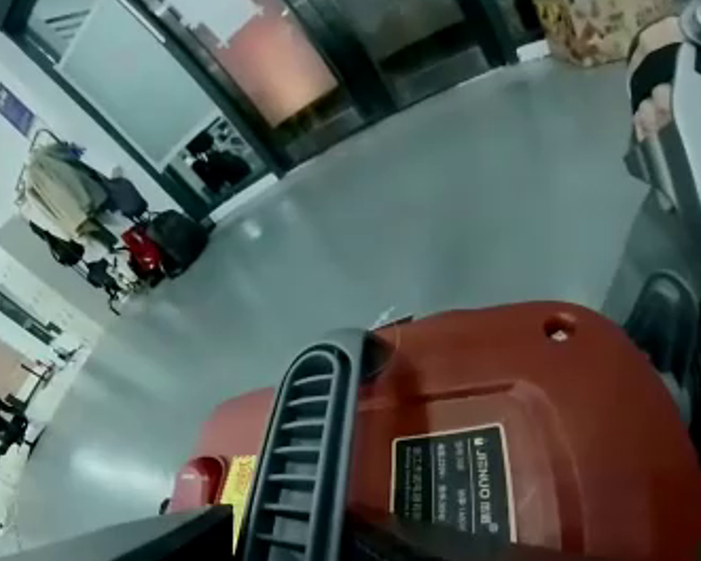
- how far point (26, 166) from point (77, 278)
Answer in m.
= 1.40
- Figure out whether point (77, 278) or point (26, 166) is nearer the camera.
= point (26, 166)
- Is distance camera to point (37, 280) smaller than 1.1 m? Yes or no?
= no
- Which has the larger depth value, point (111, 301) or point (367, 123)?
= point (111, 301)
